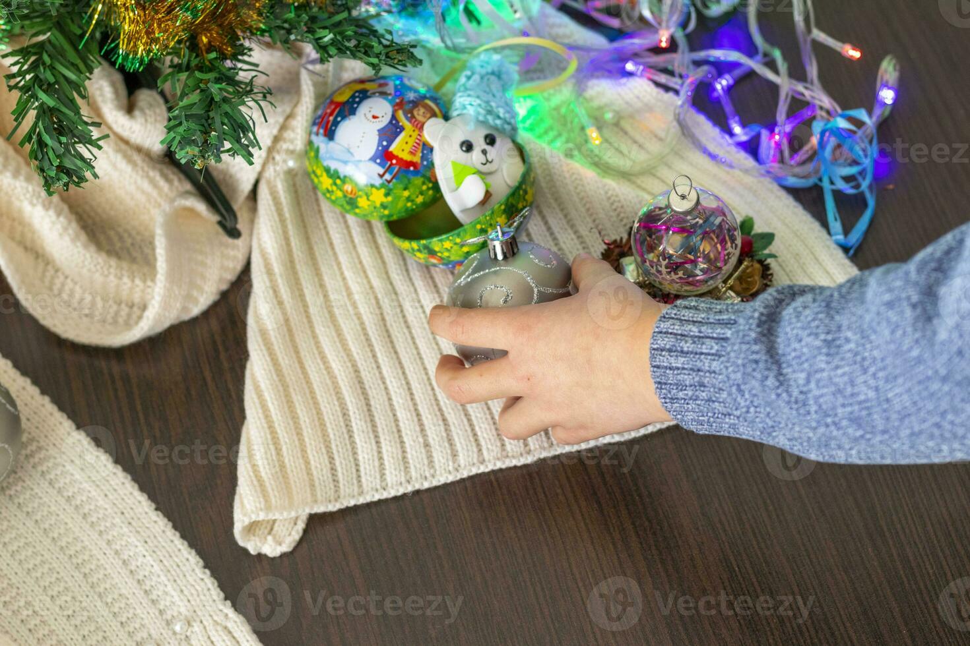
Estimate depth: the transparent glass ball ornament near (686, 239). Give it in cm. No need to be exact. 60 centimeters.
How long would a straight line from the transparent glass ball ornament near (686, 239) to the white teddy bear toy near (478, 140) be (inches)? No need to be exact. 5 inches.
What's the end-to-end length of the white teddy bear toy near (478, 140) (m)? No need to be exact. 0.09 meters.
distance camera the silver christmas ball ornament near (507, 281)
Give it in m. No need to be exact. 0.61 meters.
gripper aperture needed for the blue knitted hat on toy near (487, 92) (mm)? 39 millimeters.
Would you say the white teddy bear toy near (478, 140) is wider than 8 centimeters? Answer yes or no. No.
